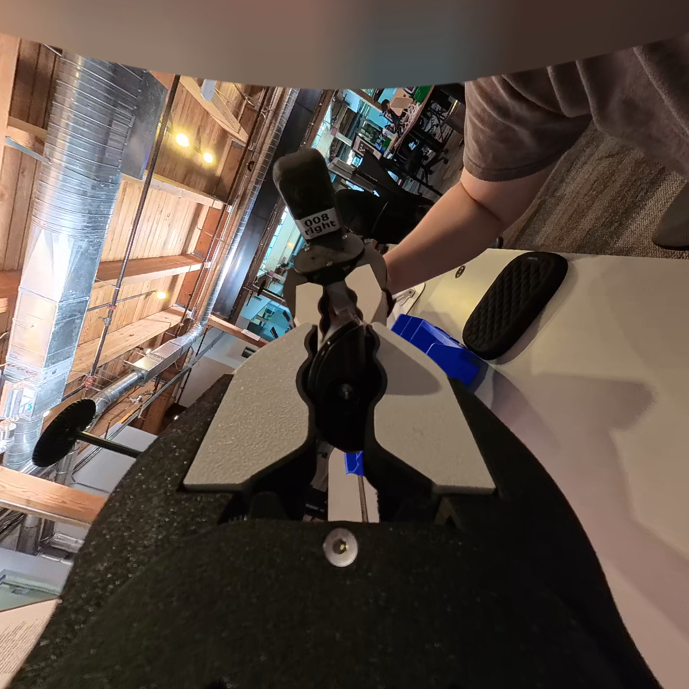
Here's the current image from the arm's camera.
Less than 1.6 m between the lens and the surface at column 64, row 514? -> No
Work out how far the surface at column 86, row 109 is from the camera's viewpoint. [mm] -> About 1754 mm
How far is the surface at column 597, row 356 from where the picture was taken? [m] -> About 0.314 m
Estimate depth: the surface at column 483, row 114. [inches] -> About 12.0 in
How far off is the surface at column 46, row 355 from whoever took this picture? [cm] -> About 228.6 cm
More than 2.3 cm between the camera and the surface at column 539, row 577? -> Yes
